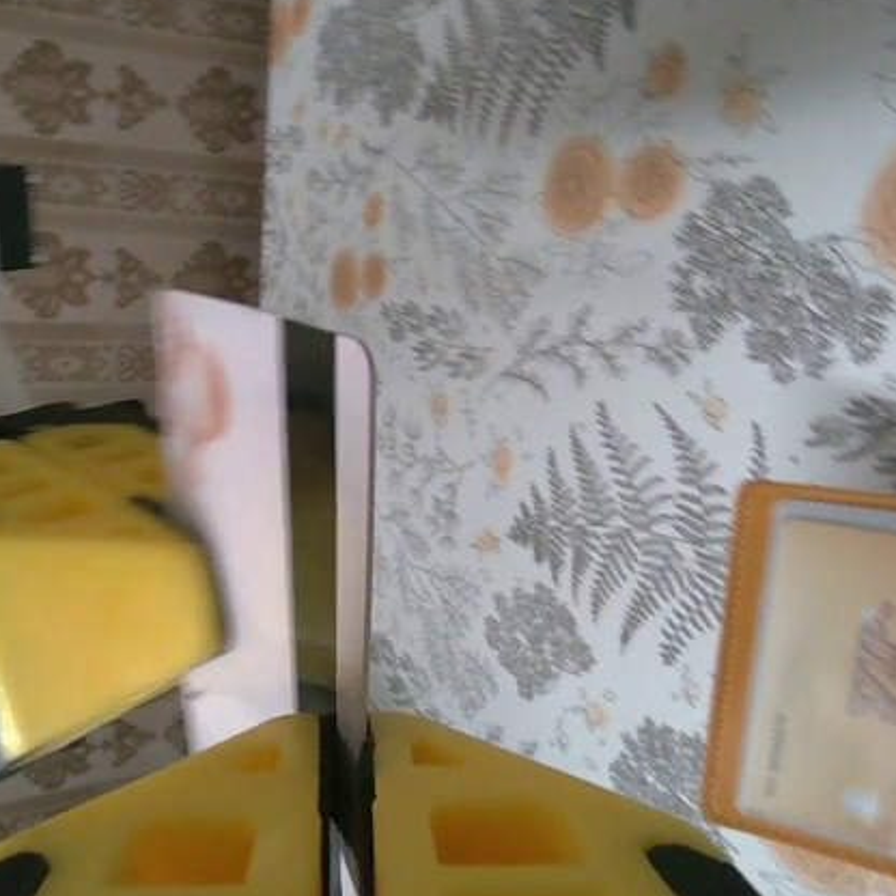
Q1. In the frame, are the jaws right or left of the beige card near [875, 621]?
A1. Left.

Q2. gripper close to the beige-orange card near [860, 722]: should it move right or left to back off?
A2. Left.

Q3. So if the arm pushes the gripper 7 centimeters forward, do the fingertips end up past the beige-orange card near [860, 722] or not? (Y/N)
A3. N.

